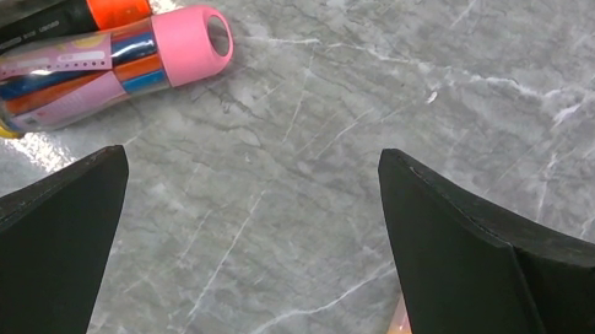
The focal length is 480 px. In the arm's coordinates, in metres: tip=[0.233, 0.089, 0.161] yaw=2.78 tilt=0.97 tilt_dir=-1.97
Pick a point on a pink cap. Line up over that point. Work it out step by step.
Pink cap: pixel (187, 47)
Where the gripper would land: (247, 150)
Gap right in the picture ≈ -0.033 m
Gap up in the picture ≈ 0.056 m
Picture right, in the arm's axes = (cos(yaw), sin(yaw)) = (cos(2.78), sin(2.78)) = (-0.935, 0.354)
Picture up, in the arm's axes = (-sin(yaw), cos(yaw)) = (-0.354, -0.935)
Move = gap right * picture right + gap up * picture up = -0.033 * (-0.935, 0.354) + 0.056 * (-0.354, -0.935) = (0.011, -0.064) m
Target = tip + move = (0.233, 0.089) + (0.011, -0.064) = (0.244, 0.025) m
Length of the move = sqrt(0.011^2 + (-0.064)^2) = 0.065 m
Lined up already (within 0.02 m)? 0.065 >= 0.02, so no
